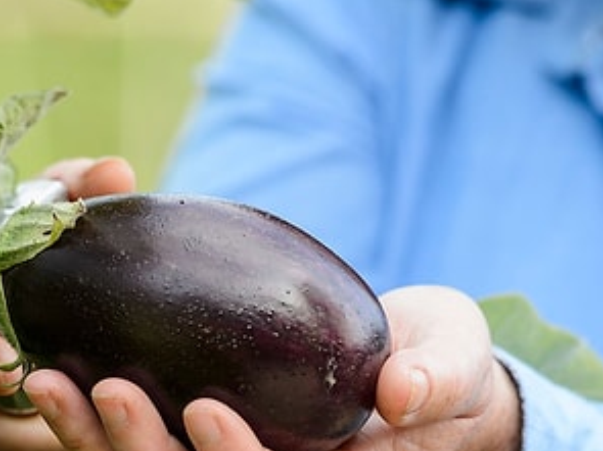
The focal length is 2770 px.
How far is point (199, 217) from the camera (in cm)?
103.3
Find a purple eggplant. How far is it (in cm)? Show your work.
Pixel: (207, 317)
Edge pixels: (11, 268), (379, 366)
Apparent span = sqrt((379 - 11)**2 + (366 - 268)**2) = 381 px
Physical span ~ 14.1 cm
Depth = focal length * physical span / apparent span = 2770 * 14.1 / 381 = 102.5 cm
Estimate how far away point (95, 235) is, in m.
1.03
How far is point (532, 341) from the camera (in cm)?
140.1
